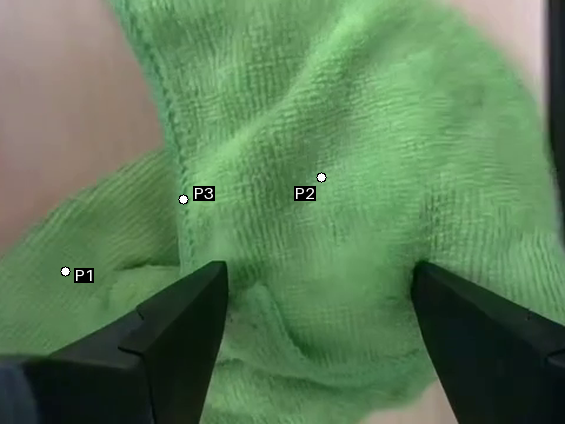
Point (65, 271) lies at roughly 0.134 meters from the camera.
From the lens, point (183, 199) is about 0.124 meters away.
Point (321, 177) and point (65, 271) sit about 0.095 meters from each other.
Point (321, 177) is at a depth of 0.119 meters.
